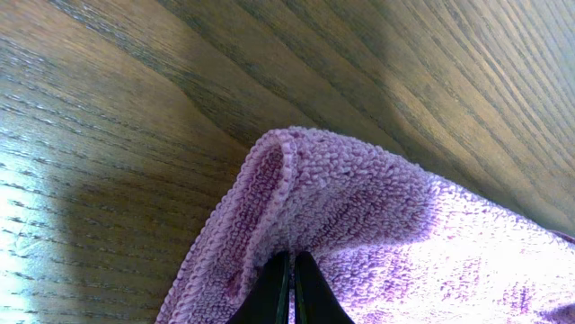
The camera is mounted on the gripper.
Question: Find the depth of point (488, 262).
Answer: About 153 millimeters

Question: What is the depth value of point (10, 145)?
Answer: About 65 millimeters

Question: Quick one: how much further out is point (457, 87) than point (260, 260)?
Answer: About 47 millimeters

Question: What is the direct line distance between point (10, 145) and point (260, 260)?
Answer: About 68 millimeters

Question: Compute the norm of the vector from point (199, 199) to point (488, 262).
Answer: About 153 millimeters

Question: I'd like the distance from the camera to point (338, 262).
Answer: About 111 millimeters

